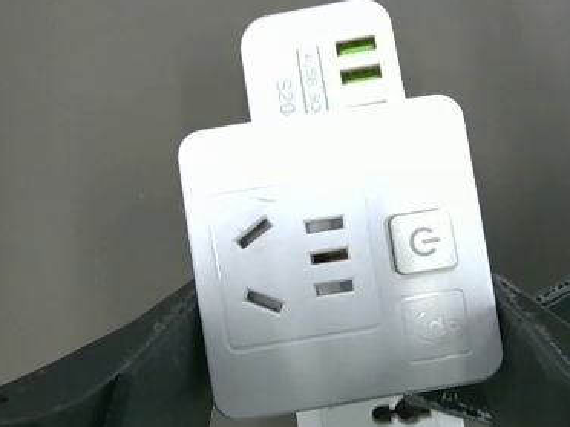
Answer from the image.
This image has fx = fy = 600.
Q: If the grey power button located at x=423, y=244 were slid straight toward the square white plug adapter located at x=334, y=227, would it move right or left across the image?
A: left
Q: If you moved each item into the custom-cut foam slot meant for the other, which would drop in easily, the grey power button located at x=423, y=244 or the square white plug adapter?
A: the grey power button
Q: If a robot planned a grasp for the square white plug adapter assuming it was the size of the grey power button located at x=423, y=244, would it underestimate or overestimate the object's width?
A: underestimate
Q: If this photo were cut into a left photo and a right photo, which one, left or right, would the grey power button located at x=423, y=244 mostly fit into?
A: right
